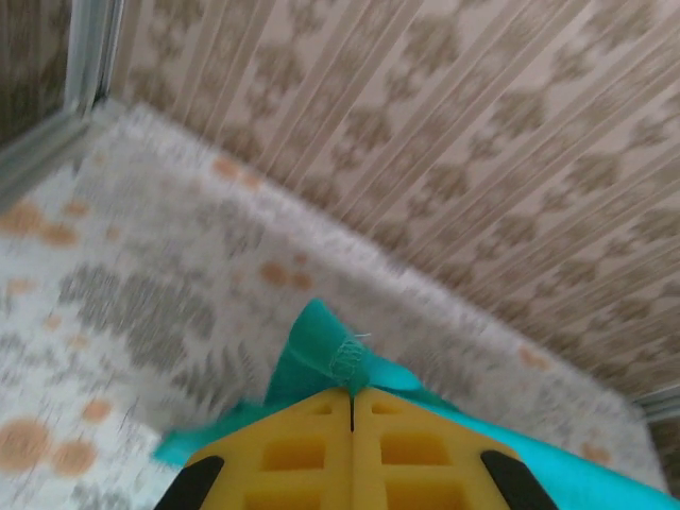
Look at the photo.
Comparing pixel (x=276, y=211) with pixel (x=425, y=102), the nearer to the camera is pixel (x=425, y=102).
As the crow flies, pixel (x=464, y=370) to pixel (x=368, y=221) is 282 mm.
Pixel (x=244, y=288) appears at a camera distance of 512 mm.
